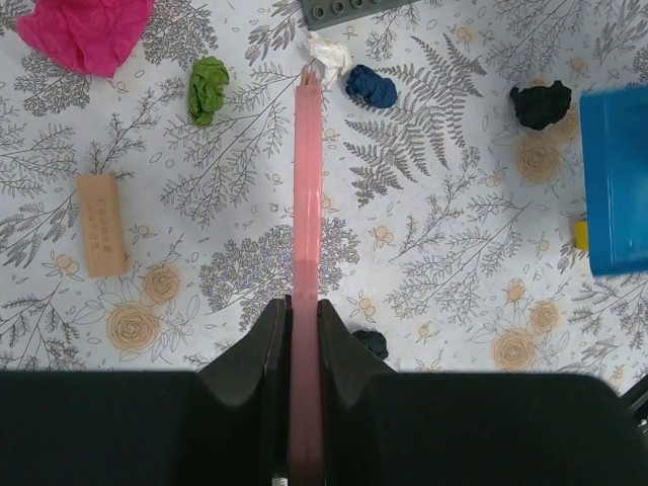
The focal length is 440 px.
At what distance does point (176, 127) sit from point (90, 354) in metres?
0.19

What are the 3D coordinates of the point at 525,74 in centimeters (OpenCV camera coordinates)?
(17.3, -14.4, 37.8)

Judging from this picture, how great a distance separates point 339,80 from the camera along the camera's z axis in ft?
1.15

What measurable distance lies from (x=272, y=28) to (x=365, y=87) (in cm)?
8.8

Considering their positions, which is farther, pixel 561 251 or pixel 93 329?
pixel 561 251

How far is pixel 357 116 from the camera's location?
0.35 m

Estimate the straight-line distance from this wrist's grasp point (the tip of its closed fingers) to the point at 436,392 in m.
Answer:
0.12

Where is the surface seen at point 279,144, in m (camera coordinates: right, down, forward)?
(-0.035, -0.078, 0.345)

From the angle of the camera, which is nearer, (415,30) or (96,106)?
(96,106)

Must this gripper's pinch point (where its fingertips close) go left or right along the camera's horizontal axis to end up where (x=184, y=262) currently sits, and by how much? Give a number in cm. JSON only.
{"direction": "left", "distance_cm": 10.3}

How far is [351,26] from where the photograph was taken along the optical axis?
0.35m

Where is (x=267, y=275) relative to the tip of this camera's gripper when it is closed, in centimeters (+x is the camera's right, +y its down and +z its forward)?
(-3.9, 0.6, 20.2)

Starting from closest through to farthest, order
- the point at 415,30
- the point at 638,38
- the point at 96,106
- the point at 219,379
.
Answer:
the point at 219,379 → the point at 96,106 → the point at 415,30 → the point at 638,38

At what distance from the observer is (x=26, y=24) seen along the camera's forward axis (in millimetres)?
275

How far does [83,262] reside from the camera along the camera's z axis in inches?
12.83

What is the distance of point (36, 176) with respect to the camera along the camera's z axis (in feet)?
1.04

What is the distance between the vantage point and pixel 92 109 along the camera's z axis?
320 mm

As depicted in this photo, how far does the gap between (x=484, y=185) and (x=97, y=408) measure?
384mm

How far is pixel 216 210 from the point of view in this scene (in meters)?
0.34

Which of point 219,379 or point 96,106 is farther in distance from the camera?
point 96,106

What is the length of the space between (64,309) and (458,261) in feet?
1.05

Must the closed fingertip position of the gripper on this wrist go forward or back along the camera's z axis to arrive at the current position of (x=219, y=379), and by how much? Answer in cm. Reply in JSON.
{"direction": "back", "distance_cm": 7.2}

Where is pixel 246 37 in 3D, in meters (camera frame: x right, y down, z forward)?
(-0.060, -0.159, 0.335)

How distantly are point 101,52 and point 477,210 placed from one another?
0.32 metres

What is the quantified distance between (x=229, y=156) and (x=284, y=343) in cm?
26.1

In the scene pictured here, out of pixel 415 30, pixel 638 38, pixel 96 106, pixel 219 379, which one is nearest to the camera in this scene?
pixel 219 379

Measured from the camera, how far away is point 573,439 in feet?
0.10
